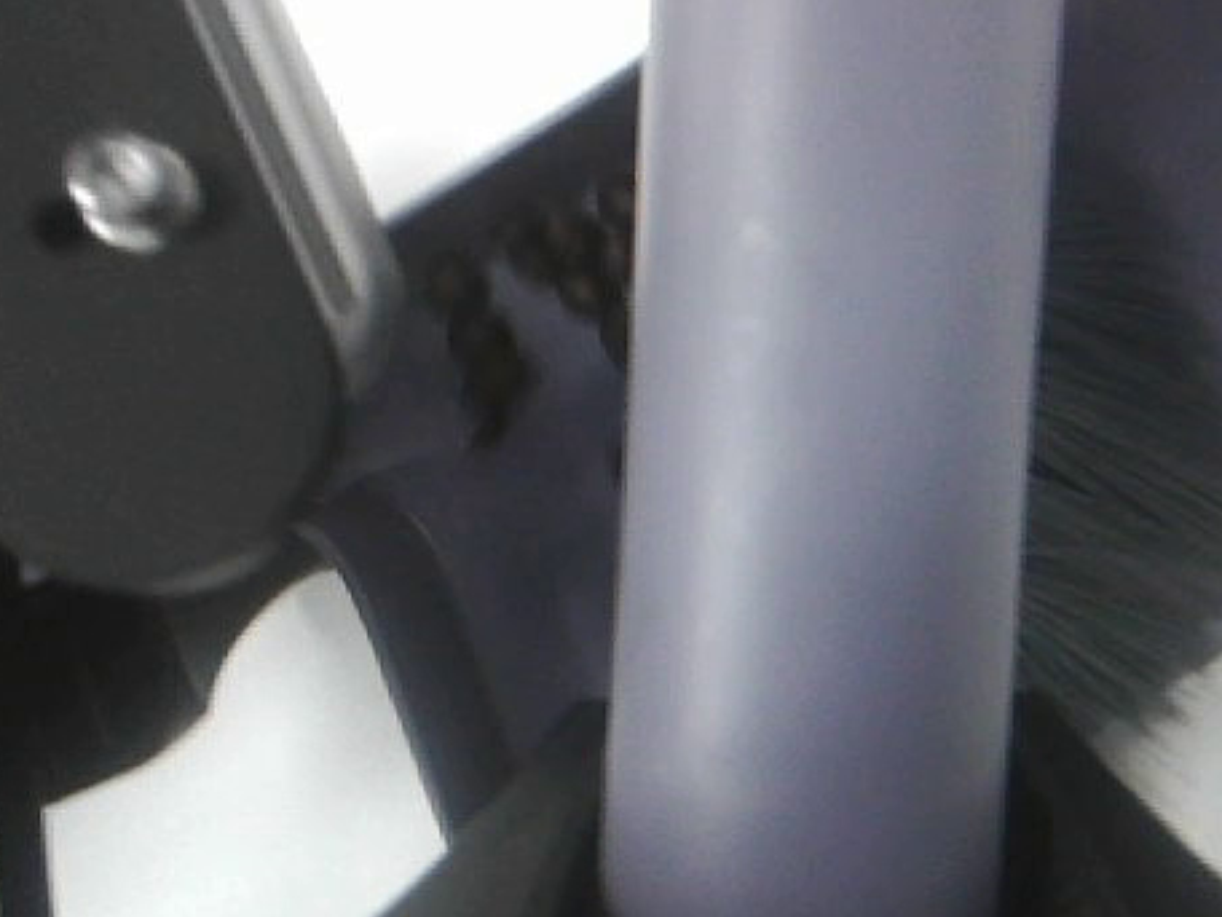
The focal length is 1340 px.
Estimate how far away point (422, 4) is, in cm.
24.8
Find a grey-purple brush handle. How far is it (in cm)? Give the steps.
Position in the image: (824, 384)
Edge pixels: (626, 478), (1025, 501)
Size in the image = √((1025 - 626)² + (501 - 478)²) = 400 px
Physical size ≈ 2.9 cm
Depth = focal length · physical size / size in the image = 1340 · 2.9 / 400 = 9.7 cm
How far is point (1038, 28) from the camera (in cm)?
9.5
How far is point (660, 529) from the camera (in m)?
0.094
